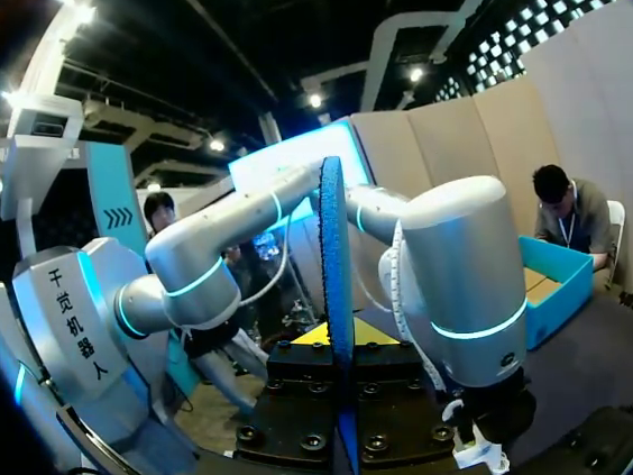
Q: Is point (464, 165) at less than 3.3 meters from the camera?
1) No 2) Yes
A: 2) Yes
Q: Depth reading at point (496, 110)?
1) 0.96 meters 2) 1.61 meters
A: 2) 1.61 meters
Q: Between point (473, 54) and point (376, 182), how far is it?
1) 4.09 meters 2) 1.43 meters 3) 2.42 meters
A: 1) 4.09 meters
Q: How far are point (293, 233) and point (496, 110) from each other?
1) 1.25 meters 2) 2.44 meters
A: 2) 2.44 meters
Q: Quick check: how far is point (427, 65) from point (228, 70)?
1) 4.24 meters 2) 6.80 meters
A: 1) 4.24 meters
